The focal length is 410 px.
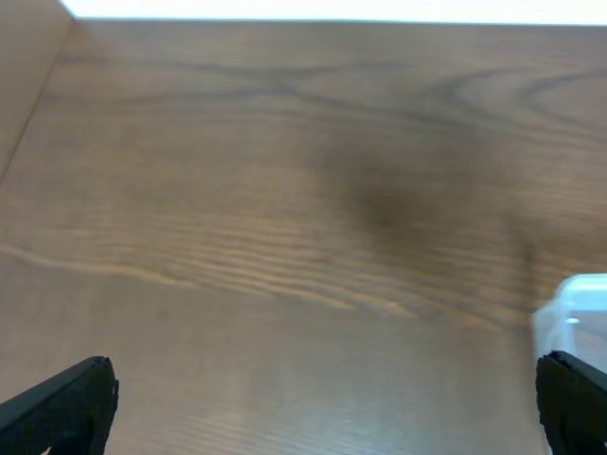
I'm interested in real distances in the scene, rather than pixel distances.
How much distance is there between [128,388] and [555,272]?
1.374 feet

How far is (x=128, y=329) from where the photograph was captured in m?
0.430

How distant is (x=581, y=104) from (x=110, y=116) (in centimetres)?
54.7

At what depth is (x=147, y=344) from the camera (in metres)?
0.420

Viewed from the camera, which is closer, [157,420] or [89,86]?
[157,420]

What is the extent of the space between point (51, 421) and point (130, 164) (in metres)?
0.468

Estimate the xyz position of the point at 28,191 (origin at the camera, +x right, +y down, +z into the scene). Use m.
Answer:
(-0.327, -0.043, 0.518)

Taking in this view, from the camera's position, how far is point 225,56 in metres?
0.530

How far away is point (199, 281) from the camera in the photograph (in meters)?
0.431

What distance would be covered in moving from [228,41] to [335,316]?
37.9 centimetres

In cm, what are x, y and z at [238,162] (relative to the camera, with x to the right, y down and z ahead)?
(-7.2, -7.3, 47.1)

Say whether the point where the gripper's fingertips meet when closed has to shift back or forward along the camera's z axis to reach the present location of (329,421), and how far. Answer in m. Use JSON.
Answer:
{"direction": "forward", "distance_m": 0.264}

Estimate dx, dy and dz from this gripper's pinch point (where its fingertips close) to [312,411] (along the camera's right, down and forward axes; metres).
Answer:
(0.001, 0.130, 0.270)

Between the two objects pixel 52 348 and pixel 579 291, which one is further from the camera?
pixel 52 348

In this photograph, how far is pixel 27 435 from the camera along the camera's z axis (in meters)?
0.069

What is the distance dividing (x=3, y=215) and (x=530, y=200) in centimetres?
59.0

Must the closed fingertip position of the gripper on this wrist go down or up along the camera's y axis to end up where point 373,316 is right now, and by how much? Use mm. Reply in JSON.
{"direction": "down", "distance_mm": 50}

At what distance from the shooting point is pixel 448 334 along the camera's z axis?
361 mm

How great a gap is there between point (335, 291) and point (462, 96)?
255 millimetres

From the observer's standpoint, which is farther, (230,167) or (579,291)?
(230,167)

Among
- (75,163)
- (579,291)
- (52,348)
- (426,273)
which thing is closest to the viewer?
(579,291)

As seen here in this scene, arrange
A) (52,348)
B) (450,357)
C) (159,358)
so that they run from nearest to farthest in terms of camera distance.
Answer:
(450,357) < (159,358) < (52,348)

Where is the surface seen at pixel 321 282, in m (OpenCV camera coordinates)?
(0.019, 0.054, 0.403)

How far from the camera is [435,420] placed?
34.1 centimetres

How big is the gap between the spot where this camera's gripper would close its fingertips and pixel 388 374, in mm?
292

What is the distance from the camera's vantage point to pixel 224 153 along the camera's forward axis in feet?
1.571

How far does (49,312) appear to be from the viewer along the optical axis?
45.5 centimetres
